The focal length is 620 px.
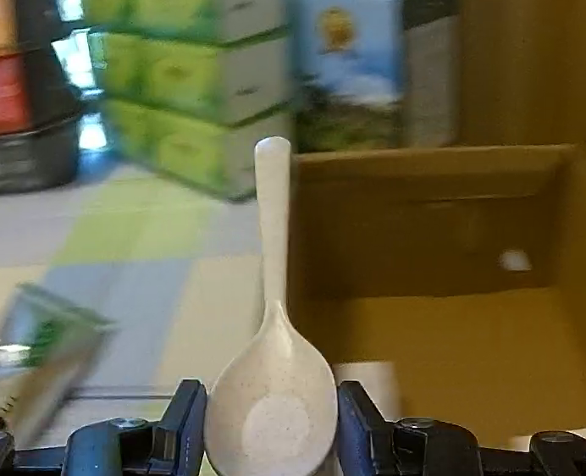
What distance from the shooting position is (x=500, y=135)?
32.96 inches

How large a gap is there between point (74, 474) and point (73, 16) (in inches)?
29.65

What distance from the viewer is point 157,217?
2.175 ft

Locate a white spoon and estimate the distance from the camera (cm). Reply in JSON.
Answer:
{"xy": [271, 402], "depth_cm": 13.8}

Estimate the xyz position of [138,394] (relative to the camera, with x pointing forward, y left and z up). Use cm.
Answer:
(44.8, 11.3, -11.5)

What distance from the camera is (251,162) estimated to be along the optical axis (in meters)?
0.67

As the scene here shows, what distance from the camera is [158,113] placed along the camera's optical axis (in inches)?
27.25

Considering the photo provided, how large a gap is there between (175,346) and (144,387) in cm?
4.8

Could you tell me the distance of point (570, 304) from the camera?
1.509 ft

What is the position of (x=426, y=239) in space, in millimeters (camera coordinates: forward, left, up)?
(484, -103, -1)

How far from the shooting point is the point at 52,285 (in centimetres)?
57.0

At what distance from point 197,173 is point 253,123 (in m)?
0.09

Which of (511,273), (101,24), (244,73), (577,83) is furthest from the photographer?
(577,83)

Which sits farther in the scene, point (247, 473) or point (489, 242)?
point (489, 242)

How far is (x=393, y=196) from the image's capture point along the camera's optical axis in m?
0.47

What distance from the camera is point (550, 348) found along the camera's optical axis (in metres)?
0.45

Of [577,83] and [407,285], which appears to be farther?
[577,83]

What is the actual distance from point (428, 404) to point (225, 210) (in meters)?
0.33
